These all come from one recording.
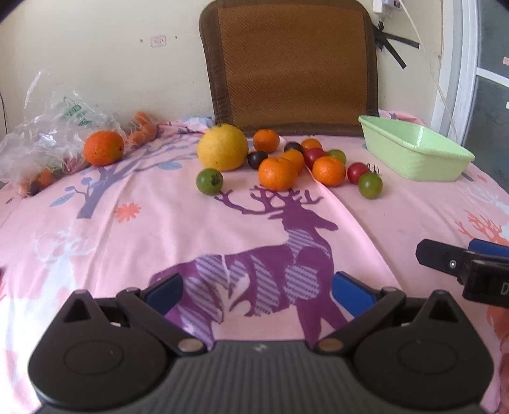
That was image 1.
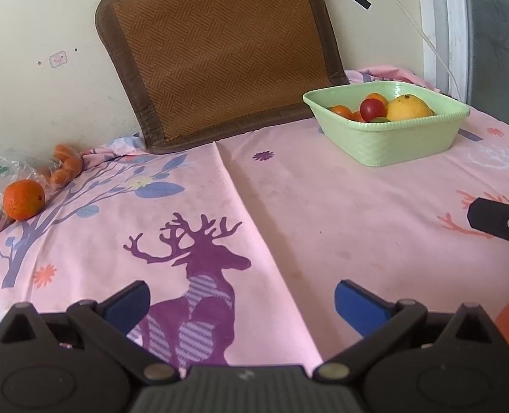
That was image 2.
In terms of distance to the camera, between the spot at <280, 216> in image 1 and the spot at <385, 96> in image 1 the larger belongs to the spot at <385, 96> in image 1.
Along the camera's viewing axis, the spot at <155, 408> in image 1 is 3.4 centimeters out.
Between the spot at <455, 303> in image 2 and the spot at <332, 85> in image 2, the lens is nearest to the spot at <455, 303> in image 2.
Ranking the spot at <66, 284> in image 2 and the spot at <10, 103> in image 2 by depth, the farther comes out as the spot at <10, 103> in image 2.
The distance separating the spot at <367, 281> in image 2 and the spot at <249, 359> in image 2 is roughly 9.0 centimeters.
